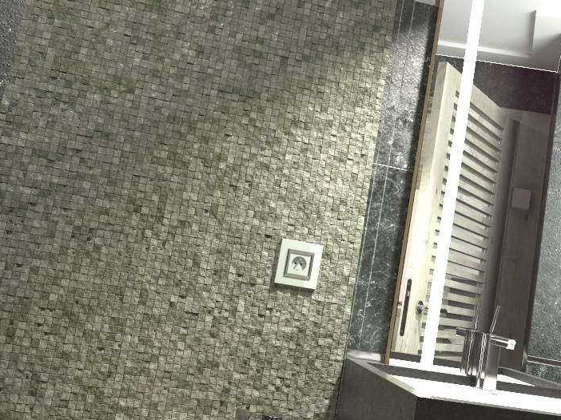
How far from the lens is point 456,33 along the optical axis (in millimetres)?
2119

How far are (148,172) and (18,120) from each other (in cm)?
36

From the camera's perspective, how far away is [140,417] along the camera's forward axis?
1947 mm

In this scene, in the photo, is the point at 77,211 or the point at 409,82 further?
the point at 409,82

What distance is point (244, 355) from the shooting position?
2.00 metres

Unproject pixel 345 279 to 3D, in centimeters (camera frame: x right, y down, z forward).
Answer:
(19, 20, 205)

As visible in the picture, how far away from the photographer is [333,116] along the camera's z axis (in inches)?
82.0

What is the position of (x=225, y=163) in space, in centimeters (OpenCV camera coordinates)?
(-15, -13, 203)

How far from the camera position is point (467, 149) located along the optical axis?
2.10 metres

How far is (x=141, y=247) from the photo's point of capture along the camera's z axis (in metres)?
1.98

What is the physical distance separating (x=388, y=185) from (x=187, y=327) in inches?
28.1

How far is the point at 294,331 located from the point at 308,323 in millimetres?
45

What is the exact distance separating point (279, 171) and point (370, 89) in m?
0.38

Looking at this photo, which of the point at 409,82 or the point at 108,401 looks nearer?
the point at 108,401

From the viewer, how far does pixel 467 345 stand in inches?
80.7

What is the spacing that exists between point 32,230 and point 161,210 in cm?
33

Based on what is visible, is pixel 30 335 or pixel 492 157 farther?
pixel 492 157

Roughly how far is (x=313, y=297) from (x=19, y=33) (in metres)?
1.09

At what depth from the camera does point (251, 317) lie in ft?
6.58

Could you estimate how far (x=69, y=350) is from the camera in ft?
6.34

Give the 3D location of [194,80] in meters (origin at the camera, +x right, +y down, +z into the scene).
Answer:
(-0.24, -0.37, 2.03)
